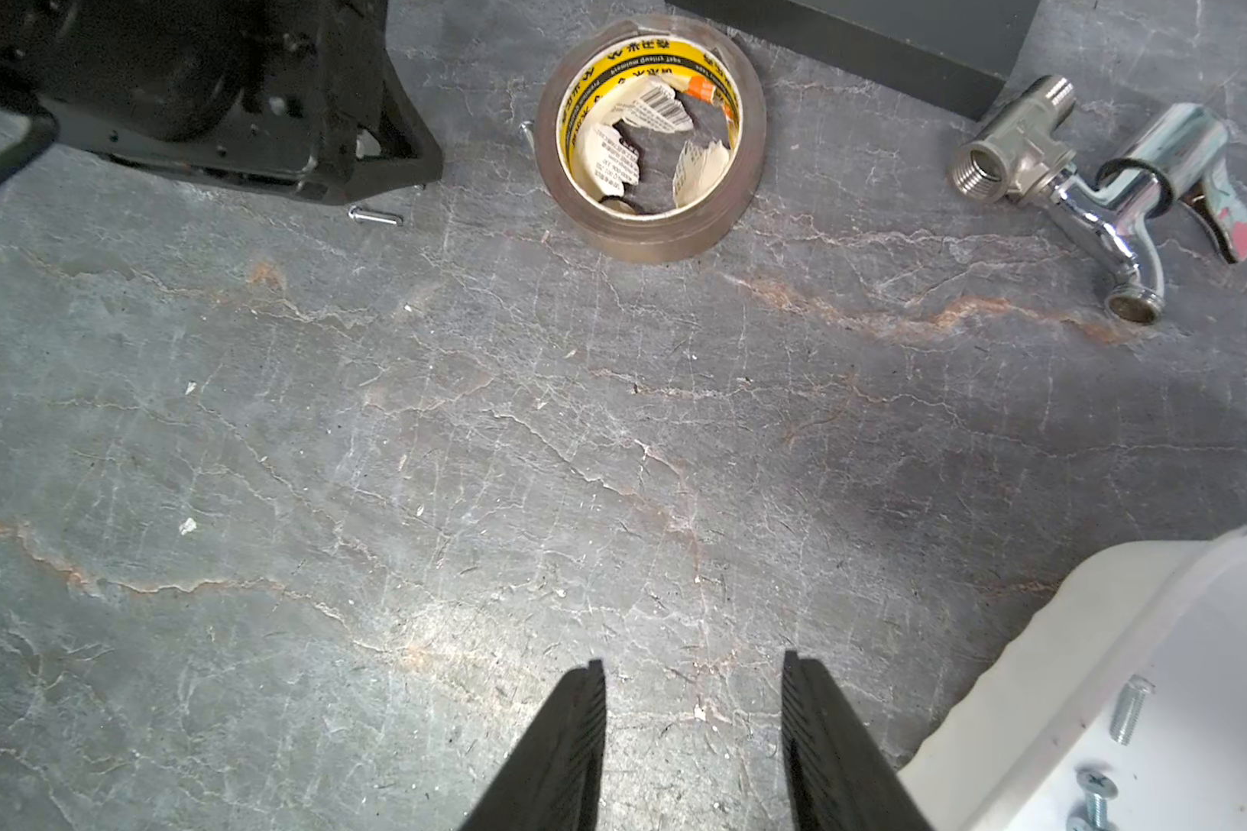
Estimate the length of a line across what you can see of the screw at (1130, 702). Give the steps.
True size ≈ 2.4 cm
Endpoints: (1114, 739), (1143, 677)
Size in pixels = √((1143 − 1114)² + (739 − 677)²) = 68 px
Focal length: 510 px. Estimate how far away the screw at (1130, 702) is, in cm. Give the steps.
Distance from the camera = focal length × true size ÷ size in pixels = 510 × 2.4 ÷ 68 = 18.0 cm
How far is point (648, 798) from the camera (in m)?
0.200
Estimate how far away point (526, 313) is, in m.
0.232
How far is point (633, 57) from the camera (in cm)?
23.0
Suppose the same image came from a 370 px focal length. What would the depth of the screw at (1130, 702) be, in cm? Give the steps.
Distance from the camera = focal length × true size ÷ size in pixels = 370 × 2.4 ÷ 68 = 13.1 cm
